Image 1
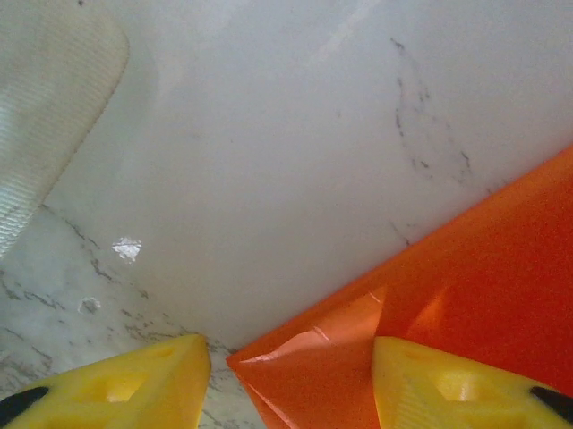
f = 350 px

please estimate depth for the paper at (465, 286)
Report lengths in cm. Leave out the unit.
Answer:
8.9
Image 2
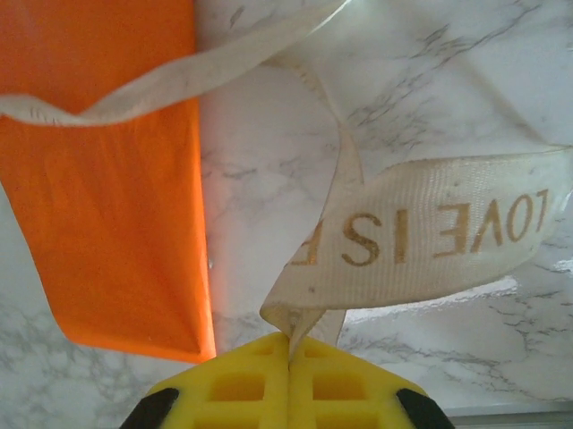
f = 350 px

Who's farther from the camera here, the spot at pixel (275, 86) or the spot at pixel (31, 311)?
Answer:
spot at pixel (31, 311)
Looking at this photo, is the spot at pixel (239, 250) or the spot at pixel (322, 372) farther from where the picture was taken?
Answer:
spot at pixel (239, 250)
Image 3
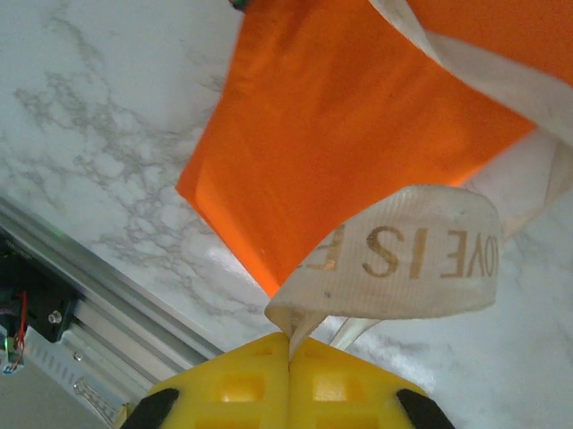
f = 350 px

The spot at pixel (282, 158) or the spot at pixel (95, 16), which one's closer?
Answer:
spot at pixel (282, 158)
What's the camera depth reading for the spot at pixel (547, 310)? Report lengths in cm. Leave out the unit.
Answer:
24.2
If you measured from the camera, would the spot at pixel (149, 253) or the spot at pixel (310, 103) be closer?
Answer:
spot at pixel (310, 103)
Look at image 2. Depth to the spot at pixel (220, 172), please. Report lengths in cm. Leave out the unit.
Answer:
27.4
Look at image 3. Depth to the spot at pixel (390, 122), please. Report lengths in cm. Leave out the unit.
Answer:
24.3
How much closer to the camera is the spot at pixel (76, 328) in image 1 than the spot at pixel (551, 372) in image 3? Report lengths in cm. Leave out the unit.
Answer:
15.5
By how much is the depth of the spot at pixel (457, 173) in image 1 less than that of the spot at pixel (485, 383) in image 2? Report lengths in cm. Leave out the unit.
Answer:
15.0
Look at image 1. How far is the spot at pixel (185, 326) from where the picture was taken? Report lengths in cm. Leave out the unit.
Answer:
9.1
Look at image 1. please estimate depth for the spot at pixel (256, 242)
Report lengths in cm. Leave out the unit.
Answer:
8.6
